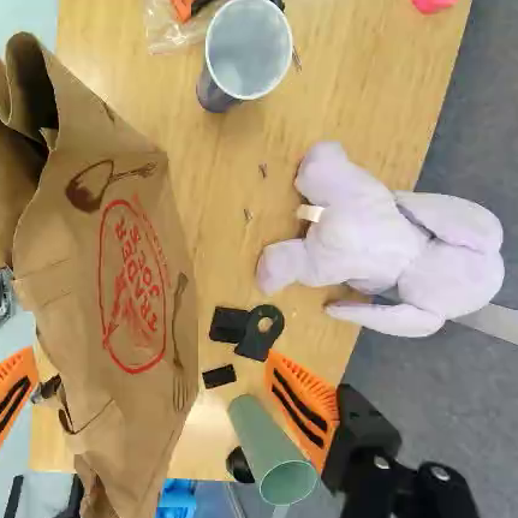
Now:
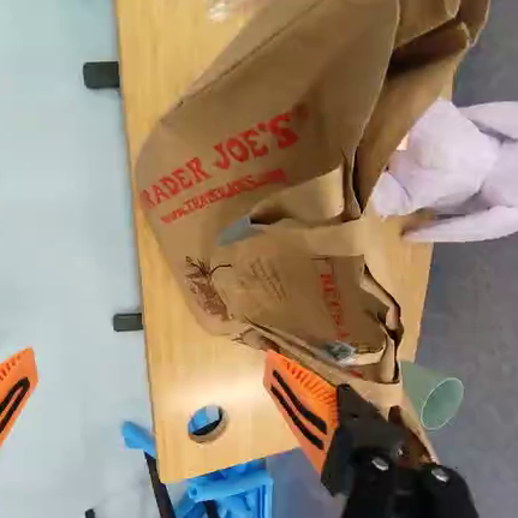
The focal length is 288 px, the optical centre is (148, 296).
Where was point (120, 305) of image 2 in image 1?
hidden
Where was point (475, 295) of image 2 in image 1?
[388, 387]
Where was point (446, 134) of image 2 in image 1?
[353, 216]
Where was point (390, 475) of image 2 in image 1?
on the gripper
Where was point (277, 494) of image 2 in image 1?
out of view
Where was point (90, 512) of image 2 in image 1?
[19, 478]
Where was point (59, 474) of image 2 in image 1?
out of view
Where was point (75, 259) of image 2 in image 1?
hidden
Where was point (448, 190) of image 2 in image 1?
[352, 274]
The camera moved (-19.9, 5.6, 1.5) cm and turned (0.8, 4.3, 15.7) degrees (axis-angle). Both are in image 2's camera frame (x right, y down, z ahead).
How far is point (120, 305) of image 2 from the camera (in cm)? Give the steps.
Same point in image 1: hidden, so can't triangulate
Depth by eye ≈ 115.8 cm
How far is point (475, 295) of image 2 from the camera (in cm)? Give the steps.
Same point in image 1: (388, 387)
Lens distortion: too large to triangulate
Depth by eye ≈ 53.3 cm
